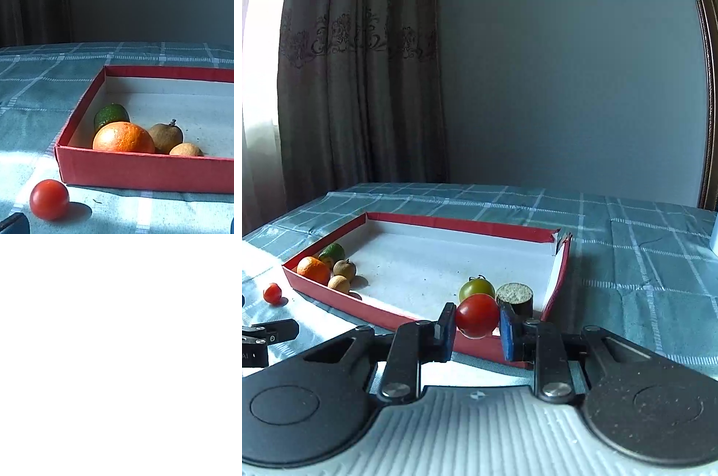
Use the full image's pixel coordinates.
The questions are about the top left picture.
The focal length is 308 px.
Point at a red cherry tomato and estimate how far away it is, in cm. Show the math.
Position in the image: (49, 199)
Edges: (49, 179), (49, 221)
Span in the image = 221 − 179 = 42 px
True span ≈ 2.7 cm
Depth = focal length × true span ÷ span in the image = 308 × 2.7 ÷ 42 = 19.8 cm
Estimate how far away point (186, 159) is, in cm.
19.6
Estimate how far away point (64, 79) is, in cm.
43.4
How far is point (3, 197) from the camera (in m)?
0.211
